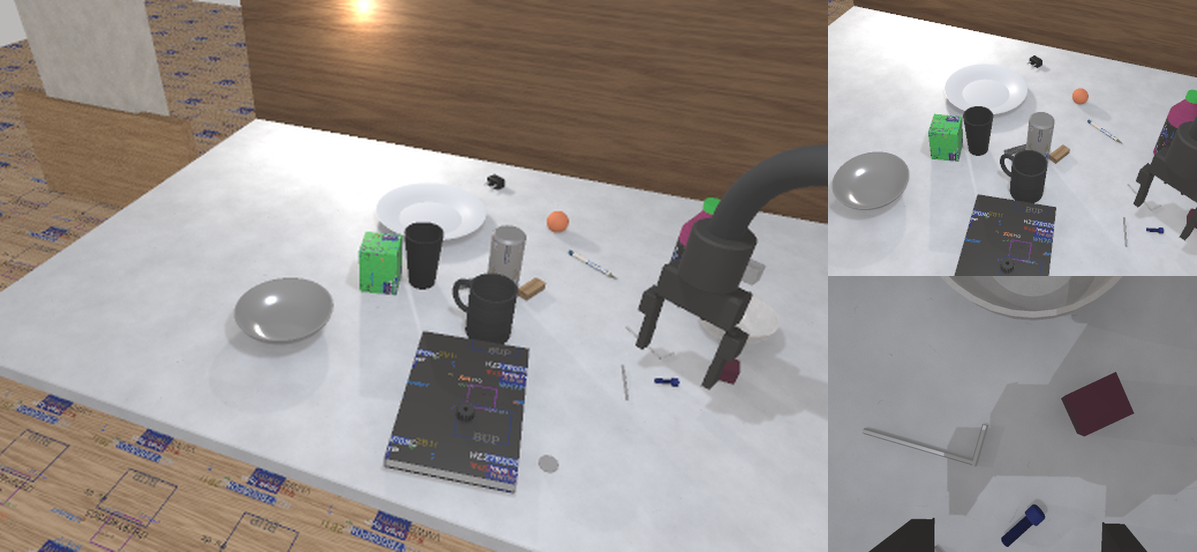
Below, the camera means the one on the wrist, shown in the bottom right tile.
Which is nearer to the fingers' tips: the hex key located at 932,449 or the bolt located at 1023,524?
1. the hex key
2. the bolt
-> 2
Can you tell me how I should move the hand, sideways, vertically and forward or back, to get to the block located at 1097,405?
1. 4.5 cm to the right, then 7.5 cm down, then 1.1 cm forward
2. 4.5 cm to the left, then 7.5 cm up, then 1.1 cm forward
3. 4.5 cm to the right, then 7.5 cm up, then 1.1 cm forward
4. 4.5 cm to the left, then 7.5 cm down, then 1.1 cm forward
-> 3
